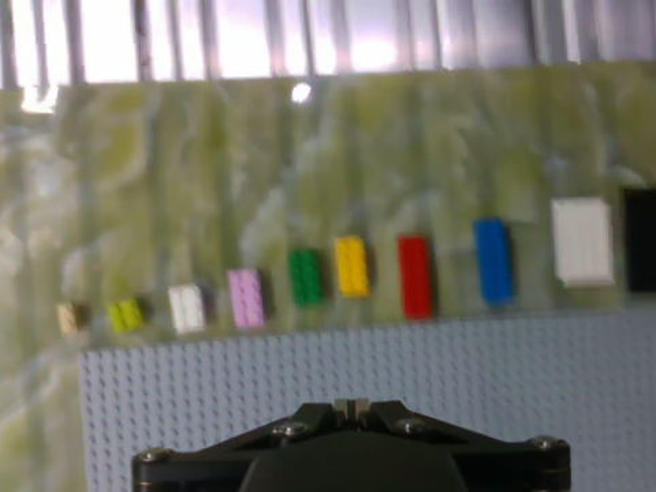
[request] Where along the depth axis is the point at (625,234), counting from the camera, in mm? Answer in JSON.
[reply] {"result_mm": 369}
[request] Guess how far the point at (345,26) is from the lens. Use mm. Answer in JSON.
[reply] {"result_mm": 376}
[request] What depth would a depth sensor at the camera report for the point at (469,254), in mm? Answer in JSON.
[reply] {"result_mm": 371}
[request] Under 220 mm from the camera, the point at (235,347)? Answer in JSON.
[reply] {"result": false}
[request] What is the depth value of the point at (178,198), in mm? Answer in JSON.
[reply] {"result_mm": 373}
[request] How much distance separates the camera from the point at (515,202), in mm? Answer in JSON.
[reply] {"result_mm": 371}
